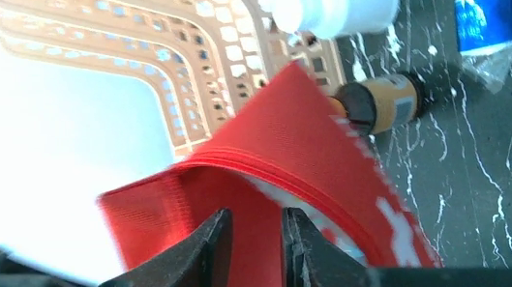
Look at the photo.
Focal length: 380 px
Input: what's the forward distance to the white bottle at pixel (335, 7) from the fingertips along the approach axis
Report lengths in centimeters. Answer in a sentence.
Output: In the pointing direction, the distance still to close between the jaws and the white bottle at pixel (335, 7) is 17.9 centimeters.
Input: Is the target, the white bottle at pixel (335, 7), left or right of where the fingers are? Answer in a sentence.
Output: To center on the white bottle at pixel (335, 7), the arm must translate right.
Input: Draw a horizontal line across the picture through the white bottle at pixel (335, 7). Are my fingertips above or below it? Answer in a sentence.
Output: In the picture, the fingertips are below the white bottle at pixel (335, 7).
